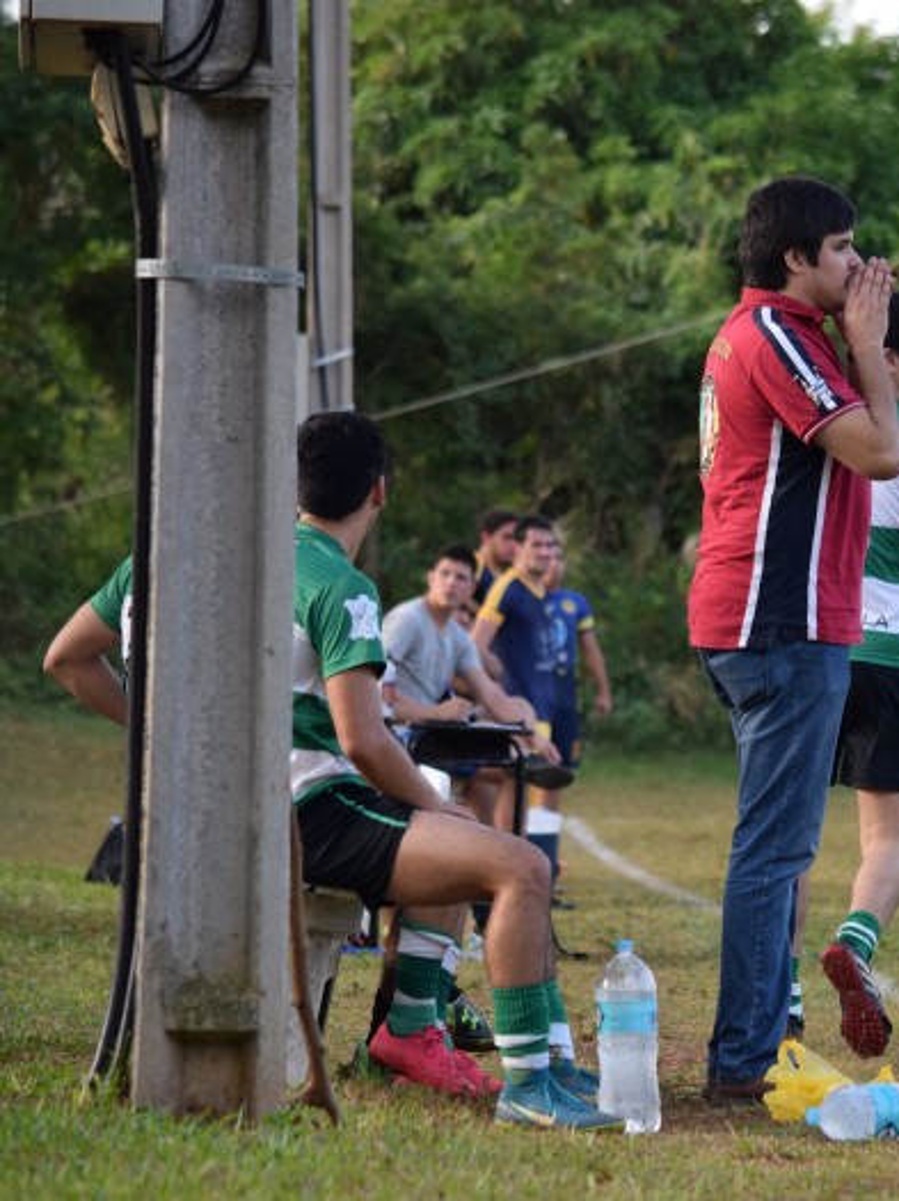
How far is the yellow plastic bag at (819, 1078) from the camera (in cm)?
1179.7
